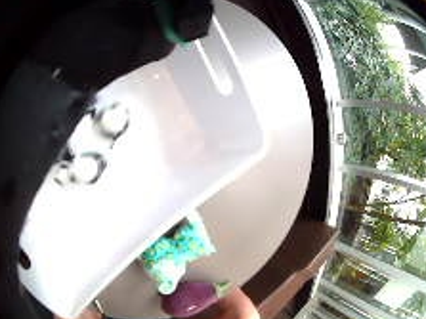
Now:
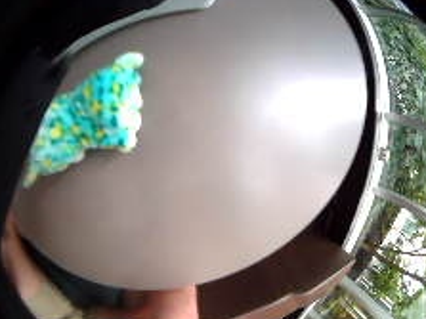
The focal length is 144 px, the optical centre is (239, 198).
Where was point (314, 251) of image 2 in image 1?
[304, 233]
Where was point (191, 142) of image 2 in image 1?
[226, 229]
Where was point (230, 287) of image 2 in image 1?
[250, 282]
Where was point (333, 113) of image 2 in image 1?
[289, 168]
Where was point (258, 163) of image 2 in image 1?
[255, 221]
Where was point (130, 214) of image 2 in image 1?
[205, 269]
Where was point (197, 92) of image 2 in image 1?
[222, 208]
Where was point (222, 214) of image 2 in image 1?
[245, 249]
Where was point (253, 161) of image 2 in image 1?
[252, 222]
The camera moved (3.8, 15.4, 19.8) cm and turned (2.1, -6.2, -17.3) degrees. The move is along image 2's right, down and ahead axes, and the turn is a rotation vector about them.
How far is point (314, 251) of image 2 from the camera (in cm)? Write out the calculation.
Match in image 1: (304, 233)
Lens distortion: too large to triangulate
Depth by eye ≈ 93.8 cm
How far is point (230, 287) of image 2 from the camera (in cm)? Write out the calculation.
Match in image 1: (250, 282)
Lens distortion: too large to triangulate
Depth by eye ≈ 66.8 cm
